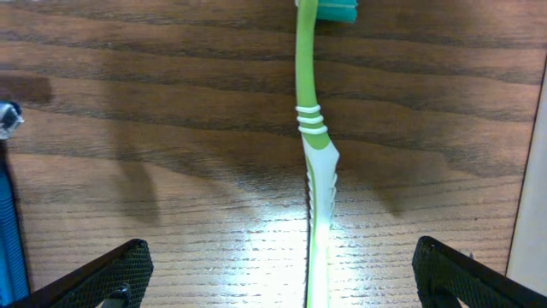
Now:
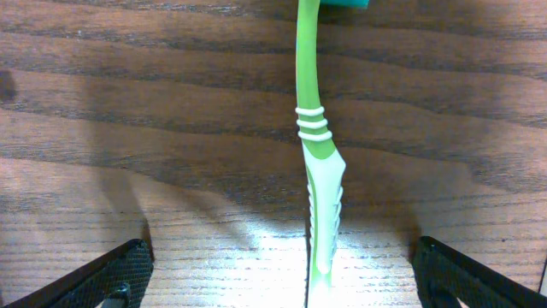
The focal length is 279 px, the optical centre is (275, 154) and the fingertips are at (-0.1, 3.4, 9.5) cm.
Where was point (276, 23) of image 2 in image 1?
[278, 35]
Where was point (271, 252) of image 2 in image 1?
[276, 234]
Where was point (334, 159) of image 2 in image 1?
[329, 150]
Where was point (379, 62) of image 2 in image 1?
[366, 66]
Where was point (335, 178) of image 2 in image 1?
[330, 166]
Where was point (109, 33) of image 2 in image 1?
[135, 45]
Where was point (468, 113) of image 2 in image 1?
[442, 109]
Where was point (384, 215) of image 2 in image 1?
[373, 198]
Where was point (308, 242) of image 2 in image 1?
[309, 224]
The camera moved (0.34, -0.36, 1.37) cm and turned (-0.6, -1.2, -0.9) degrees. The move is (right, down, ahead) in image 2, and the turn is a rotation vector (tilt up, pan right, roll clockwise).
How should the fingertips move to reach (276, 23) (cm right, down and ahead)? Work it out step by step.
In image 1: (278, 35)
Lens distortion: small
Corrected for the turn = (278, 35) rotated by (0.6, 1.2, 0.9) degrees = (286, 32)
Parallax in x = 286 − 276 = 10 px
Pixels from centre = 286 − 275 = 11 px
Depth = (focal length × move right − pixels from centre × move ahead) ÷ parallax = (279 × 0.34 − 11 × 1.37) ÷ 10 = (94.86 − 15.07) ÷ 10 = 79.79 ÷ 10 = 8.0 cm
Right of the camera = (x − centre x) × depth ÷ focal length = (276 − 275) × 8.0 ÷ 279 = 0.0 cm
Down from the camera = (y − centre y) × depth ÷ focal length = (23 − 154) × 8.0 ÷ 279 = -3.8 cm
Offset = (right, down, depth) − fingertips = (0.0, -3.8, 8.0) − (-0.1, 3.4, 9.5) = (0.1, -7.2, -1.5) cm
Would the fingertips close on that exact spot? no
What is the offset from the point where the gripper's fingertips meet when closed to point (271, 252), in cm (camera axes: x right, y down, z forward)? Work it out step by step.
In image 1: (276, 234)
Lens distortion: small
Corrected for the turn = (276, 234) rotated by (0.6, 1.2, 0.9) degrees = (281, 231)
Parallax in y = 231 − 252 = -21 px
Pixels from centre = 231 − 154 = 77 px
Depth = (focal length × move down − pixels from centre × move ahead) ÷ parallax = (279 × (-0.36) − 77 × 1.37) ÷ (-21) = (-100.44 − 105.49) ÷ (-21) = -205.93 ÷ (-21) = 9.8 cm
Right of the camera = (x − centre x) × depth ÷ focal length = (271 − 275) × 9.8 ÷ 279 = -0.1 cm
Down from the camera = (y − centre y) × depth ÷ focal length = (252 − 154) × 9.8 ÷ 279 = 3.4 cm
Offset = (right, down, depth) − fingertips = (-0.1, 3.4, 9.8) − (-0.1, 3.4, 9.5) = (0.0, 0.0, 0.3) cm
Would the fingertips close on that exact spot? yes
